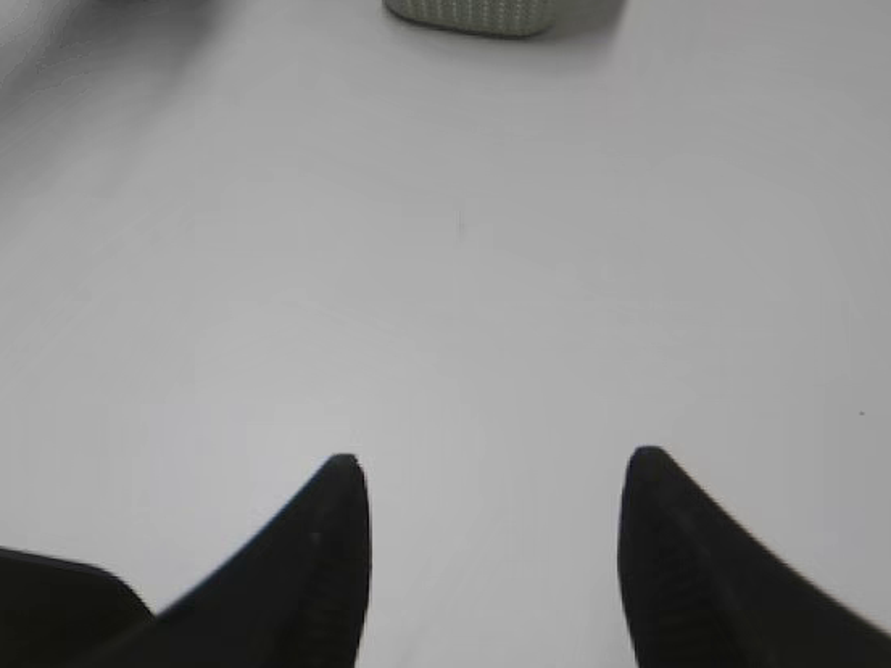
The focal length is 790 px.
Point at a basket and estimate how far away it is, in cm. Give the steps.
Position in the image: (506, 15)
Opposite edges: (398, 14), (555, 14)
Size in pixels = 555 - 398 = 157 px
Physical size ≈ 9.9 cm
Distance = focal length · physical size / size in pixels = 790 · 9.9 / 157 = 49.8 cm
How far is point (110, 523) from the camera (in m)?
0.326
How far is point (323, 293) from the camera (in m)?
0.393
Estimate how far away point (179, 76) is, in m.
0.471
